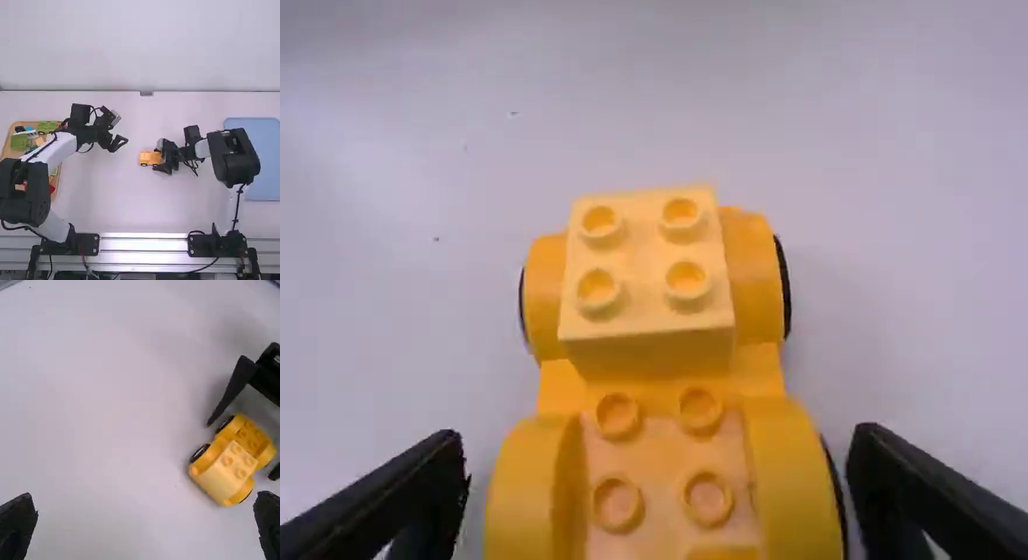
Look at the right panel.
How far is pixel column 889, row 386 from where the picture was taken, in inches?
4.2 inches
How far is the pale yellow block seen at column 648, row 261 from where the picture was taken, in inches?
3.5 inches
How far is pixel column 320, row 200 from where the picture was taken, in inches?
6.8 inches
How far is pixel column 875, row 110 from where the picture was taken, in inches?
6.5 inches
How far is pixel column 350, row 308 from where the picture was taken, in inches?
5.5 inches
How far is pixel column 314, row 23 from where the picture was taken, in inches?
10.6 inches
